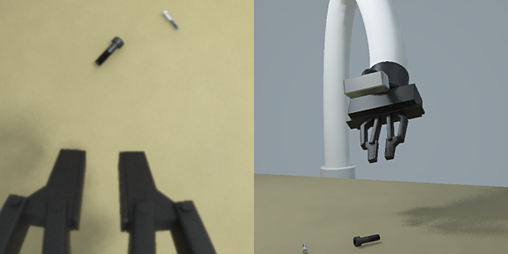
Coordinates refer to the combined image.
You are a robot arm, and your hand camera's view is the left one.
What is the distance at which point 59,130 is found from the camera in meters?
0.196

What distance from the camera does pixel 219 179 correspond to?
18.0 cm

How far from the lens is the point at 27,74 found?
0.678 feet

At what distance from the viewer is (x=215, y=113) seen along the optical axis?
0.620 ft

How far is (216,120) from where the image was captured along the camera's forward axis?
18.8 cm

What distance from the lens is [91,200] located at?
185 mm

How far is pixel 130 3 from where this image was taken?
0.212m

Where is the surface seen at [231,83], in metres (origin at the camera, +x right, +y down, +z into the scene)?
(0.107, -0.041, 0.192)

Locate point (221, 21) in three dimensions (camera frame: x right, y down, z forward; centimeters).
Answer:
(11.1, -11.5, 20.2)

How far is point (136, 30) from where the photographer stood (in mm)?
206
